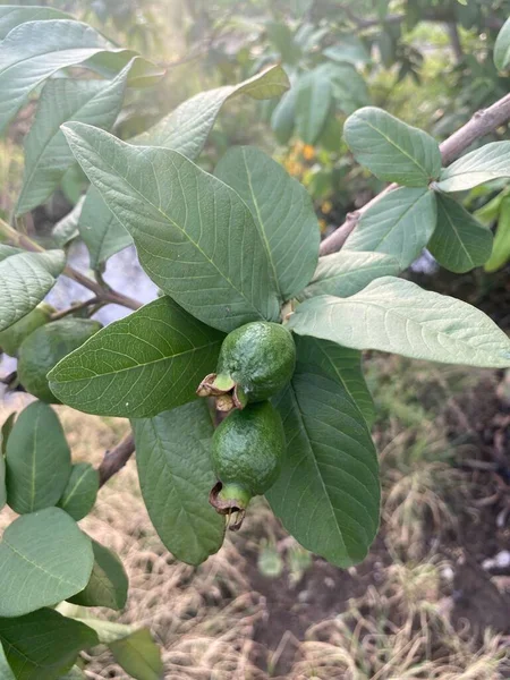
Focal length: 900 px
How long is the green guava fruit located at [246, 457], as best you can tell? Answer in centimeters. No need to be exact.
5 cm

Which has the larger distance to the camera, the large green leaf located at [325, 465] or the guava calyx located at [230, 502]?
the large green leaf

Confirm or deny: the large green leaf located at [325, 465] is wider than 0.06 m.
no

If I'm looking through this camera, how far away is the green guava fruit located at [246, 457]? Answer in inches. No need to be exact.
14 in

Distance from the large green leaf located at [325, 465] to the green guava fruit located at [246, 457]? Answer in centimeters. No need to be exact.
8 cm

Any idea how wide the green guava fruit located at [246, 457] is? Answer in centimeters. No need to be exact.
3 cm

